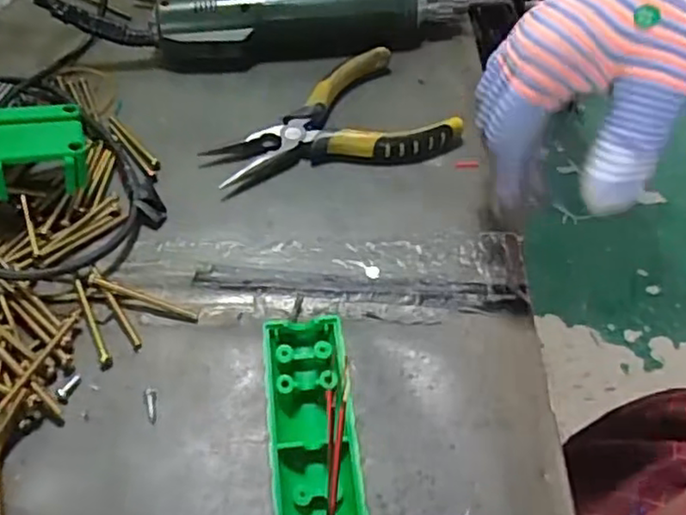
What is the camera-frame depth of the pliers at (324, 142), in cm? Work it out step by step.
Edges: (198, 155), (462, 118)
Physical span parallel to the image plane: about 16.4 cm
Apparent span = sqrt((462 - 198)^2 + (155 - 118)^2) = 267 px
Focal length: about 650 px
Distance = focal length * physical span / apparent span = 650 * 16.4 / 267 = 39.9 cm
